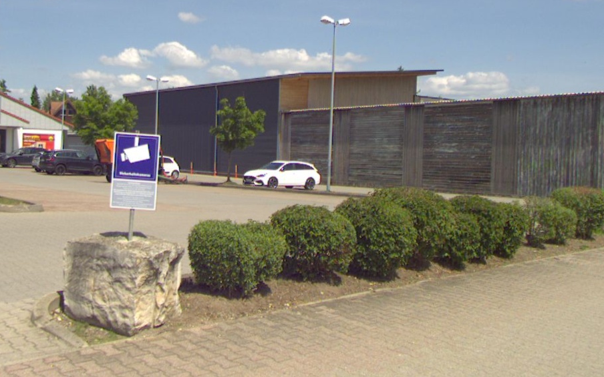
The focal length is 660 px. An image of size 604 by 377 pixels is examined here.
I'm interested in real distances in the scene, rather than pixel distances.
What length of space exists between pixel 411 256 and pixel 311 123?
126 ft

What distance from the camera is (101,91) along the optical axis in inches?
1753

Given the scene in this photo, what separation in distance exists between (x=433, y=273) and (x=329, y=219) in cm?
212

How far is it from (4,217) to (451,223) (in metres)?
7.74

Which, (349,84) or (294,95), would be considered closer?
(294,95)

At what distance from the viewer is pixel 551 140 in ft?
115

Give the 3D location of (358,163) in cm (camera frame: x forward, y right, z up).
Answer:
(4369, 344, 155)

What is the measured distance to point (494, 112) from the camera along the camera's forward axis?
122 ft

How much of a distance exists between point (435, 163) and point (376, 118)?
14.4 ft

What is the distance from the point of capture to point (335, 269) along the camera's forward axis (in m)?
7.41

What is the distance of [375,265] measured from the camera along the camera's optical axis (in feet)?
25.1

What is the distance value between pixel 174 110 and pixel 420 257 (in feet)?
172

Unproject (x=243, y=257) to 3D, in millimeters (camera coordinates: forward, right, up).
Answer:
(5847, -520, -587)

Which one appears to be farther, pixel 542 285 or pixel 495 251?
pixel 495 251

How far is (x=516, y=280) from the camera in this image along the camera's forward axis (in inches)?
340

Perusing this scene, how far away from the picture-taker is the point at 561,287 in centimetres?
838

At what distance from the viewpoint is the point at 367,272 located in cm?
774

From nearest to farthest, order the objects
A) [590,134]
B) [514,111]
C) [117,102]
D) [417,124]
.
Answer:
[590,134], [514,111], [417,124], [117,102]

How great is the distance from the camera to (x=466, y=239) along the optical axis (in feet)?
29.3

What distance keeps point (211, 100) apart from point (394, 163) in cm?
1922

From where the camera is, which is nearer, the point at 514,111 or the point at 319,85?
the point at 514,111

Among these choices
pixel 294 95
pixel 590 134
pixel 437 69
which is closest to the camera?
pixel 590 134

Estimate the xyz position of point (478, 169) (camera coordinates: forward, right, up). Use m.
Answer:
(37.76, 9.09, 1.04)
